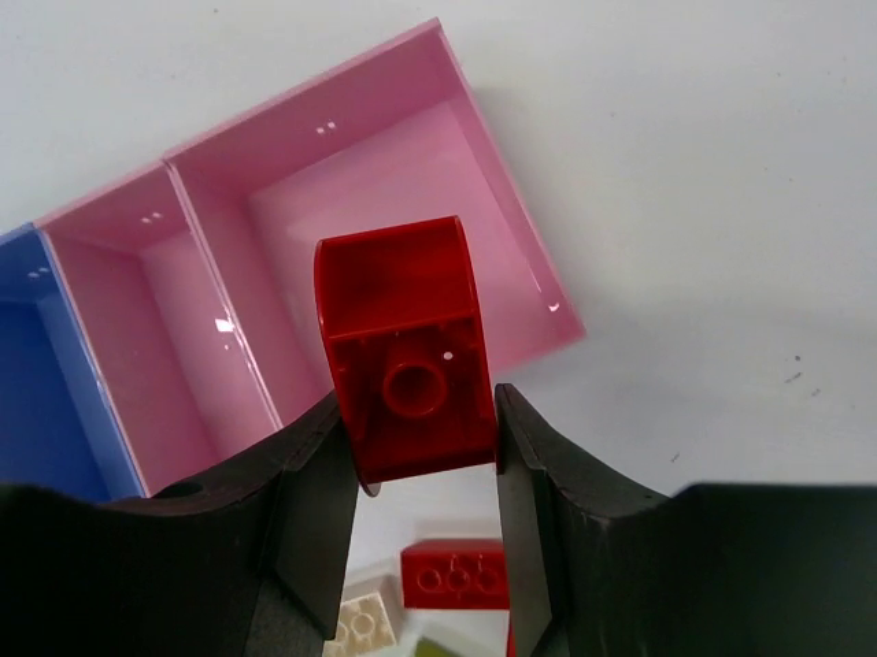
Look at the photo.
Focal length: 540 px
Question: What does the red brick seen at (404, 329) measure lengthwise? Tell me briefly.
Answer: The maximum extent of the red brick seen at (404, 329) is roughly 5.7 centimeters.

Question: gripper aperture needed for the red brick seen at (404, 329)? Tell me briefly.
Answer: To grasp the red brick seen at (404, 329), the gripper must open about 3.4 centimeters.

Question: Tell me the distance from the viewpoint to the red brick seen at (404, 329). Tell me briefly.
Answer: The distance between the lens and the red brick seen at (404, 329) is 11.3 centimeters.

